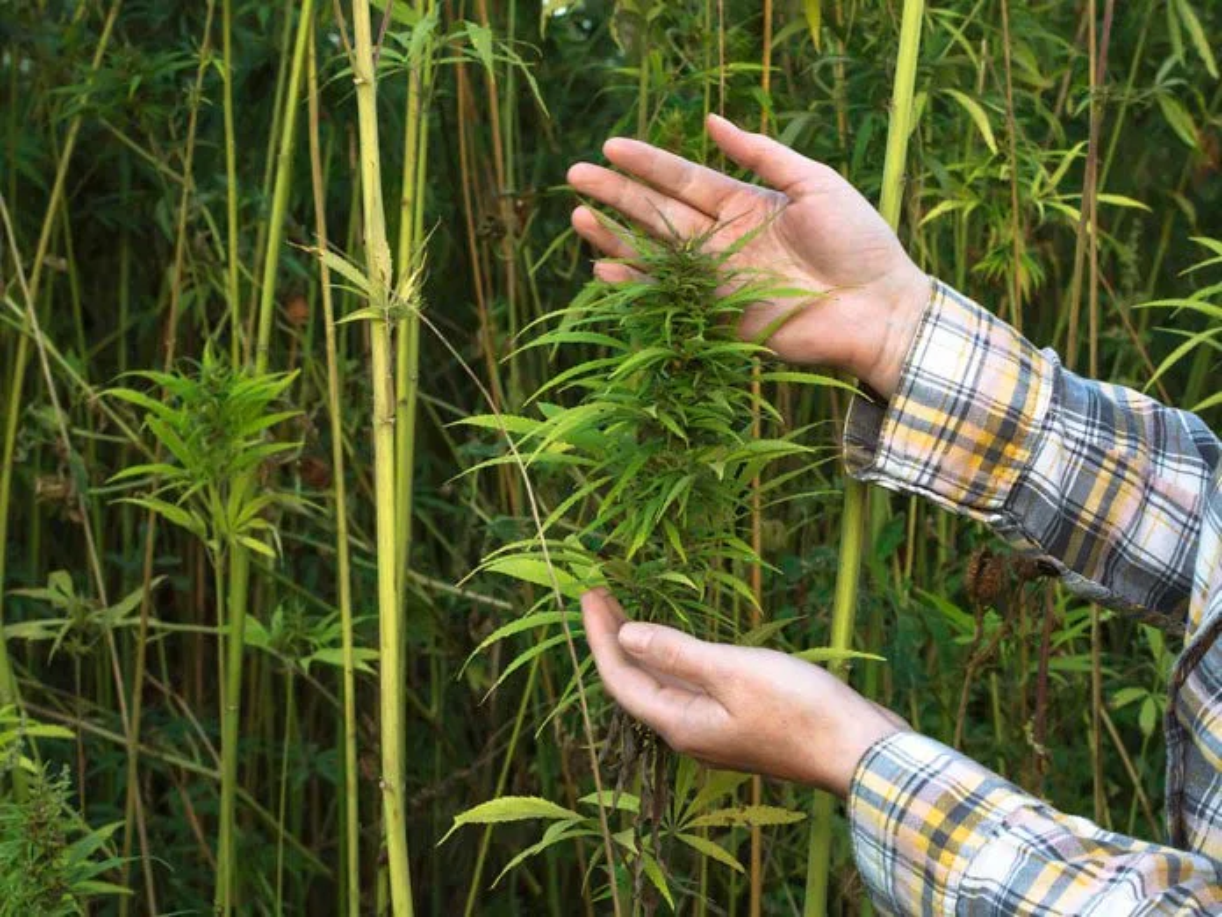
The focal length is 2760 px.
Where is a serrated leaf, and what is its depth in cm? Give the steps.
Pixel: (510, 812)
Edges: (438, 842), (578, 812)
Apparent size = √((578 − 438)² + (842 − 812)²) = 143 px
Actual size ≈ 8.0 cm
Distance = focal length × actual size ÷ apparent size = 2760 × 8.0 ÷ 143 = 154.4 cm
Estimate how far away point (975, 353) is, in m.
1.70
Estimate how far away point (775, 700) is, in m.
1.50
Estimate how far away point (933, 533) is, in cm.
220.7
